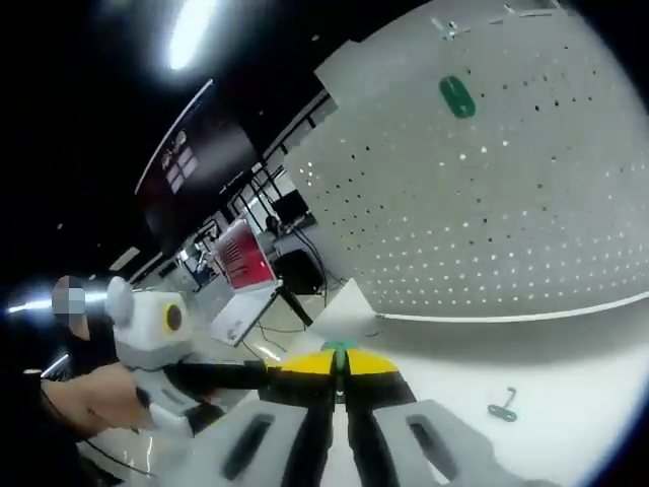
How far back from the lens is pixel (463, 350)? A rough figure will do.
26 cm.

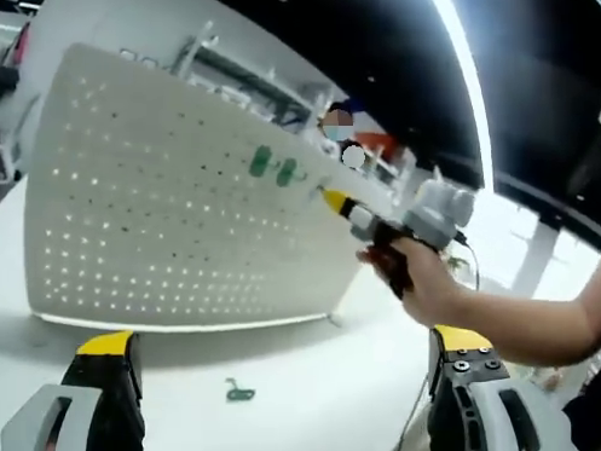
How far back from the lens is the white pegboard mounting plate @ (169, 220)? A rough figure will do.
30 cm.

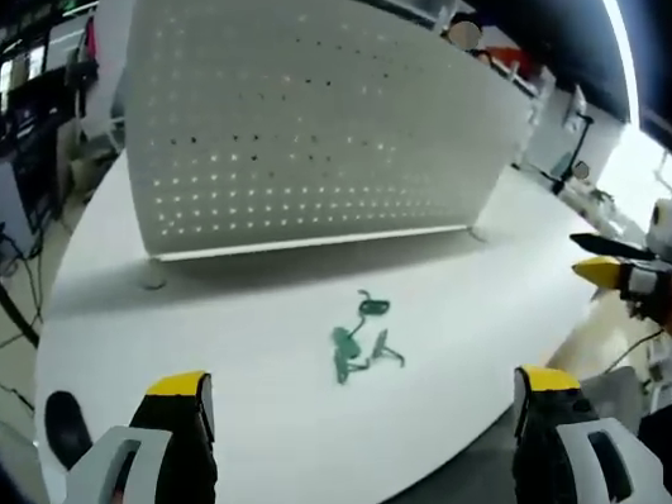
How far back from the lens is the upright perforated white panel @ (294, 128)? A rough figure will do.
31 cm.

